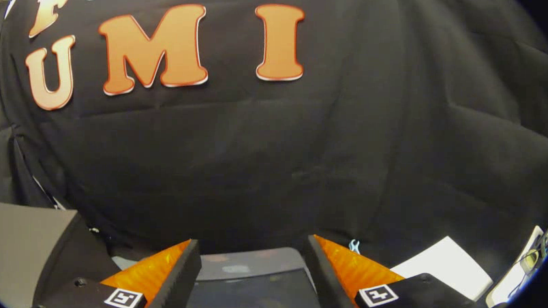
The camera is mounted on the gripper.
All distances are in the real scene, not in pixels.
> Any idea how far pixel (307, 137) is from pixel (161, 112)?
545 mm
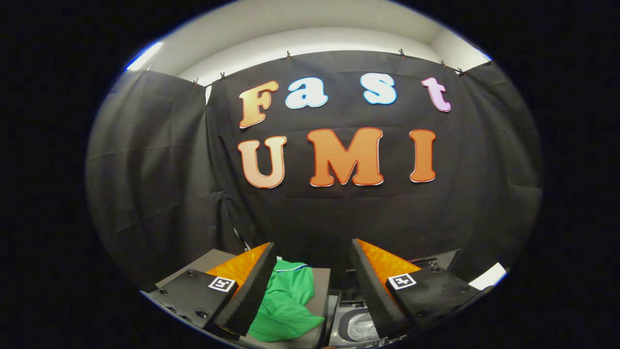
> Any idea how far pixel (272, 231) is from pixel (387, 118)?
1070 mm
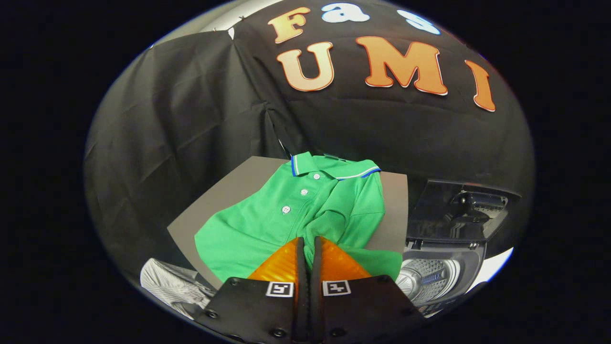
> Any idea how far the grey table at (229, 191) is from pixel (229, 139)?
641 mm
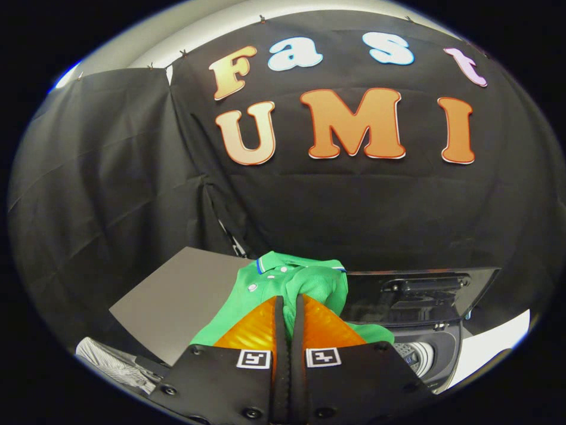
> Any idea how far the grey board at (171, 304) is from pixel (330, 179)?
755 mm
